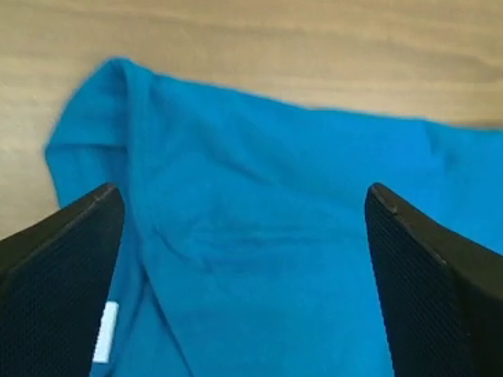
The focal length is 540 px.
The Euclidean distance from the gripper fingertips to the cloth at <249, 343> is 14 cm.
